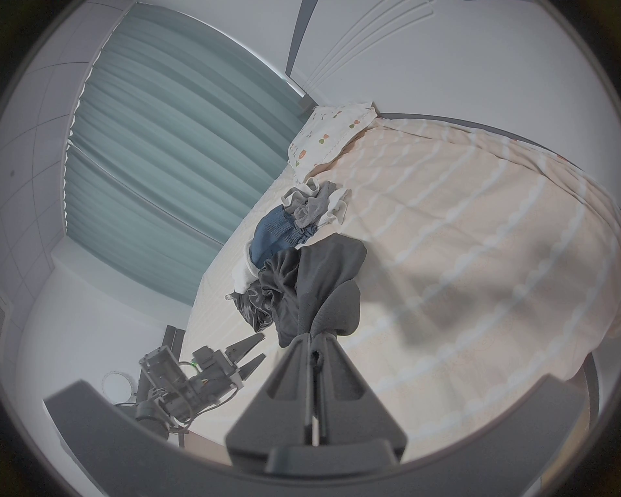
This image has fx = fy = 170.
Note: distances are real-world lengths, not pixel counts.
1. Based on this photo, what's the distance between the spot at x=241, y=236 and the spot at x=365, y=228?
97.4 centimetres or so.
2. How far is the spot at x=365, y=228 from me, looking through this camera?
Estimated at 34.1 centimetres.
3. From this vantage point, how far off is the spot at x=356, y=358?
About 22.2 centimetres.
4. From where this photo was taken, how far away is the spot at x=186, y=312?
About 241.2 centimetres.
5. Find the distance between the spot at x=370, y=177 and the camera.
The spot at x=370, y=177 sits about 40.6 centimetres away.
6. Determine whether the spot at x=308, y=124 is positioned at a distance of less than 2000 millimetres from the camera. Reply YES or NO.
YES
